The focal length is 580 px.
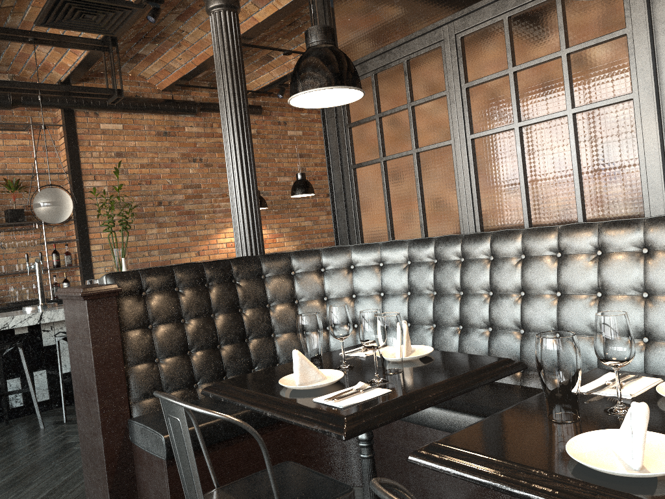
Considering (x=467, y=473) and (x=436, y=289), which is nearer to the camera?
(x=467, y=473)

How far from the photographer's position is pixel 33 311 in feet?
16.8

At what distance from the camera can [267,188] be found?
28.7 feet

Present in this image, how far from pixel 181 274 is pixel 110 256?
15.0 ft

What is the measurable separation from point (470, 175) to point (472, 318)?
3.17 ft

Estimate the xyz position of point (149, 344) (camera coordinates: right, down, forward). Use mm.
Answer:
(-933, 481, 2929)

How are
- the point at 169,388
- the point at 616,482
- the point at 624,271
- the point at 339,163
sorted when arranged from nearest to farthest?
the point at 616,482, the point at 624,271, the point at 169,388, the point at 339,163

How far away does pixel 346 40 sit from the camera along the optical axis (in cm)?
418

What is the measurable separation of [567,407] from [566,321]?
119 cm

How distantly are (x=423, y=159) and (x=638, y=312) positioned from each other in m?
1.79

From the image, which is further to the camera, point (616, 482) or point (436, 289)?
point (436, 289)

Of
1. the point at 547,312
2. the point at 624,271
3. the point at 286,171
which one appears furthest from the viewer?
the point at 286,171

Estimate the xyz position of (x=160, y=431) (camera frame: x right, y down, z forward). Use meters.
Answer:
(-0.74, 0.79, 2.49)

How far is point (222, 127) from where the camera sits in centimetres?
395

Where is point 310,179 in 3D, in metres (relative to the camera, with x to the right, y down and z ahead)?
(-0.35, -1.12, 9.26)

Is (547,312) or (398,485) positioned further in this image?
(547,312)

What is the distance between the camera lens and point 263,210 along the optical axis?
28.5 feet

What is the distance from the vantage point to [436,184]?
3663 millimetres

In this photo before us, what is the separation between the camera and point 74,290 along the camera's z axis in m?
2.77

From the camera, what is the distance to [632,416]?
42.7 inches

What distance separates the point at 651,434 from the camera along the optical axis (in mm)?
1216

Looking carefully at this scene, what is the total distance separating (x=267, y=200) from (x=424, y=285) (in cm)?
587

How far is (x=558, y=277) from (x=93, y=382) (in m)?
2.20
